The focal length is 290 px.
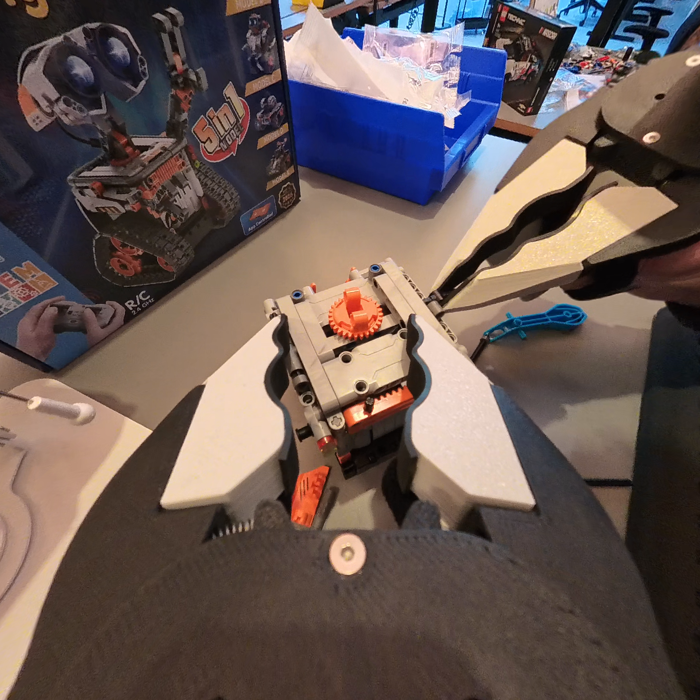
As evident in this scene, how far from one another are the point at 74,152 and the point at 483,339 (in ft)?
1.079

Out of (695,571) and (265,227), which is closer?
(695,571)

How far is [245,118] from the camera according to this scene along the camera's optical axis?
266mm

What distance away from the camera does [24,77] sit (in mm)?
159

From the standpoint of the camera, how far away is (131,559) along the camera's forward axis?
0.171ft

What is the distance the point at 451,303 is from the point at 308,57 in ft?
1.132

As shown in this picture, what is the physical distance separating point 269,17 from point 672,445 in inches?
17.53

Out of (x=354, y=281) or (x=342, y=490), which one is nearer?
(x=354, y=281)

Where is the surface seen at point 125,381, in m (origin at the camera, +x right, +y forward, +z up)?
(-0.192, 0.251, -0.027)

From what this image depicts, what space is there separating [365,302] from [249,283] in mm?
194

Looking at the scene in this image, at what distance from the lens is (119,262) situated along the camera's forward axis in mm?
247

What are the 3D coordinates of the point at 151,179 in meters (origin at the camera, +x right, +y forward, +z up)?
(-0.157, 0.233, 0.135)

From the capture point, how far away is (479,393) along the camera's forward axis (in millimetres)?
87

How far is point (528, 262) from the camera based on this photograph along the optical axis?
142 millimetres

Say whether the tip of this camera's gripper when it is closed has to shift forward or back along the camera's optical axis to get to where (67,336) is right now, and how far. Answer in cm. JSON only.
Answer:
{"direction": "forward", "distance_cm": 9.5}

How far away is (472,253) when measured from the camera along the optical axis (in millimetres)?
156

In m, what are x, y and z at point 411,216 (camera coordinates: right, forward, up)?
(0.077, 0.367, 0.166)

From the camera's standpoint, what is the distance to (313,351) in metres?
0.145

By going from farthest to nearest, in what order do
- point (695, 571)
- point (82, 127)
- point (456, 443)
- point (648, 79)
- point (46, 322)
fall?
1. point (46, 322)
2. point (82, 127)
3. point (695, 571)
4. point (648, 79)
5. point (456, 443)

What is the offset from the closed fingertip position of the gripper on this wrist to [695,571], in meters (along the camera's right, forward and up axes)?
(0.193, 0.012, -0.139)

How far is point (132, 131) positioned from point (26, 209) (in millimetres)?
86

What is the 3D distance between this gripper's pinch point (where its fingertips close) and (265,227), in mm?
267

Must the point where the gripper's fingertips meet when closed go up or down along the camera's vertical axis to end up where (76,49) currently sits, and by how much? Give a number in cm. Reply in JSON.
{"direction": "up", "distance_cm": 15.6}

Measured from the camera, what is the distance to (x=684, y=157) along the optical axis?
124 millimetres

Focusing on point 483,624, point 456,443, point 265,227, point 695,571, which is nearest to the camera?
point 483,624

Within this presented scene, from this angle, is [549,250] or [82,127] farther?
[82,127]

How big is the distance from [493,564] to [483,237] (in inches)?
5.95
